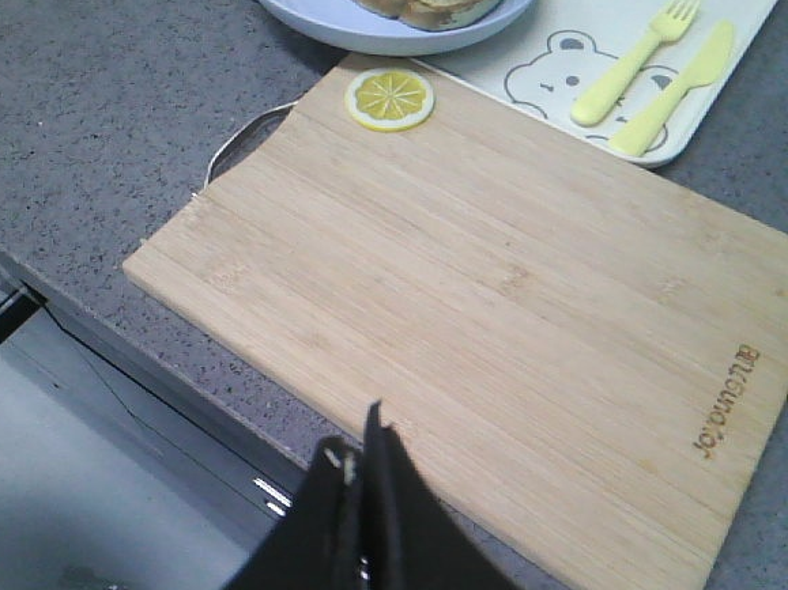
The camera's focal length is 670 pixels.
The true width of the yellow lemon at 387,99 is 6 centimetres.
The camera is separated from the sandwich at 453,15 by 46 centimetres.
